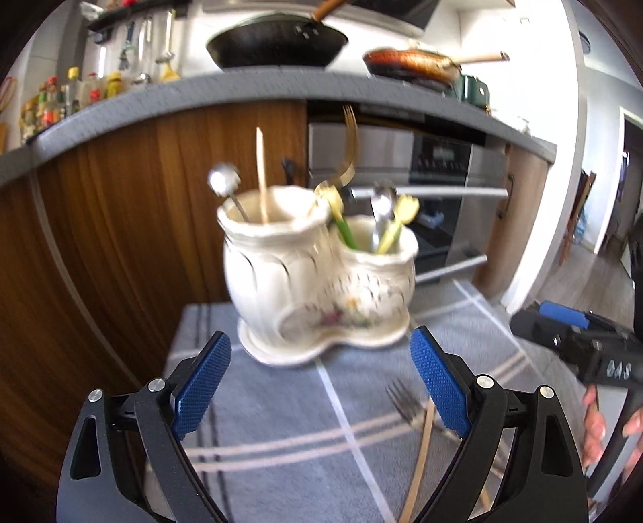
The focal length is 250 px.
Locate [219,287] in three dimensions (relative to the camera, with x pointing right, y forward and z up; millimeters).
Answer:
(-181, 412, -37)

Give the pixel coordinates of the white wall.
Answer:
[563, 81]

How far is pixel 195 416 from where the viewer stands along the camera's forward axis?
0.07m

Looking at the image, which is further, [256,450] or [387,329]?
[387,329]

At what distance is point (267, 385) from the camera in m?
0.21

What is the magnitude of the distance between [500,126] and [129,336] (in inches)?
37.94

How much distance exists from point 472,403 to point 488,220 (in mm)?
729

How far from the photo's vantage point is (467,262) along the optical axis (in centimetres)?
60.8

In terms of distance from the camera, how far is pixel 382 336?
0.24m

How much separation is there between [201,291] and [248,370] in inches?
9.10

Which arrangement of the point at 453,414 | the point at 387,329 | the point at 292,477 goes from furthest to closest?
the point at 387,329, the point at 292,477, the point at 453,414

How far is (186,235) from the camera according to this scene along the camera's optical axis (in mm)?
342

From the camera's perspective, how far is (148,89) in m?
0.19

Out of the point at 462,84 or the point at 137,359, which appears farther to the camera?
the point at 462,84

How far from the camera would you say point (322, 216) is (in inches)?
6.52

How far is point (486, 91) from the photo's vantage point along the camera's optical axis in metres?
0.73

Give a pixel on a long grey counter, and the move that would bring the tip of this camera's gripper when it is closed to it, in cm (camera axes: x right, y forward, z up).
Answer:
[249, 87], offset (-9.0, 11.1, 25.9)

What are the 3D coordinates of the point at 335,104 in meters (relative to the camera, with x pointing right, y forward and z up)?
(0.023, 0.347, 0.266)

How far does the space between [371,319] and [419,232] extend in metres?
0.38
